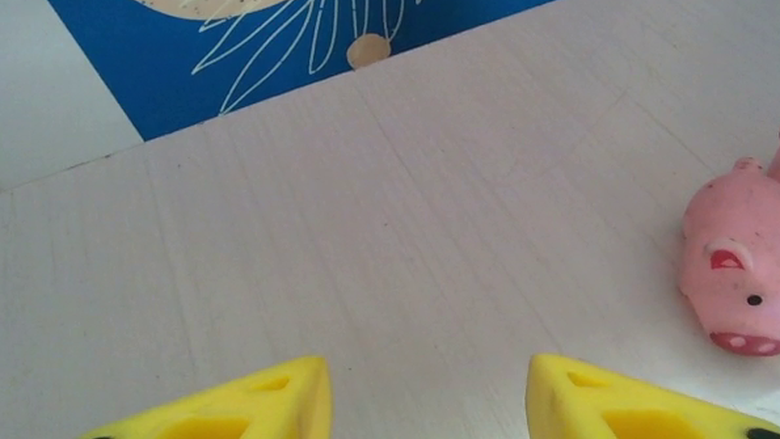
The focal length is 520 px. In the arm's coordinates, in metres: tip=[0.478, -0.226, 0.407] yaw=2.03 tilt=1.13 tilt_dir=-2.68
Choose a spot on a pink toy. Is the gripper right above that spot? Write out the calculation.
Pink toy: at (753, 281)
Going straight down, the gripper lands at: (429, 435)
Error right in the picture ≈ 0.075 m
Error up in the picture ≈ 0.026 m
Picture right, in the arm's axes = (cos(yaw), sin(yaw)) = (cos(2.03), sin(2.03)) = (-0.443, 0.896)
Picture up, in the arm's axes = (-sin(yaw), cos(yaw)) = (-0.896, -0.443)
Move = error right × picture right + error up × picture up = 0.075 × (-0.443, 0.896) + 0.026 × (-0.896, -0.443) = (-0.057, 0.056) m
New position = tip + move = (0.478, -0.226) + (-0.057, 0.056) = (0.421, -0.170) m
Length of the move = √((-0.057)² + 0.056²) = 0.080 m
Lined up (within 0.02 m)? 0.080 ≥ 0.02, so no
